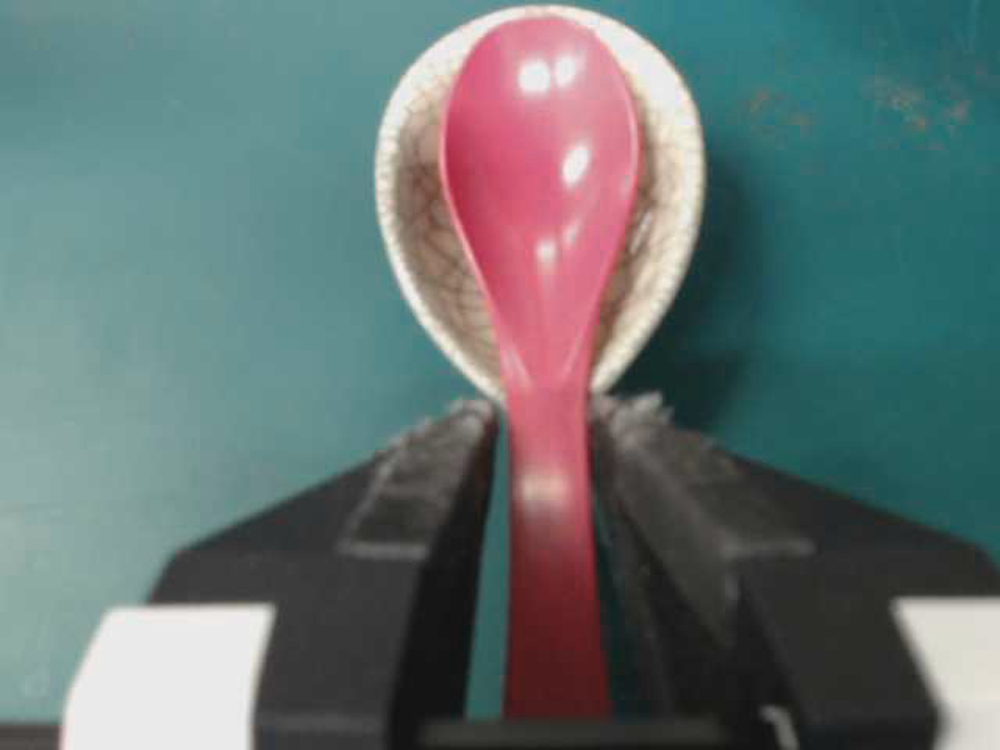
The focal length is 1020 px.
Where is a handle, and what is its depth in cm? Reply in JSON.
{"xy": [557, 667], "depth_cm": 16.0}
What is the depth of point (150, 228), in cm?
22.4
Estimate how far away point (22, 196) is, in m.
0.229
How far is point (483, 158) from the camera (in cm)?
20.0
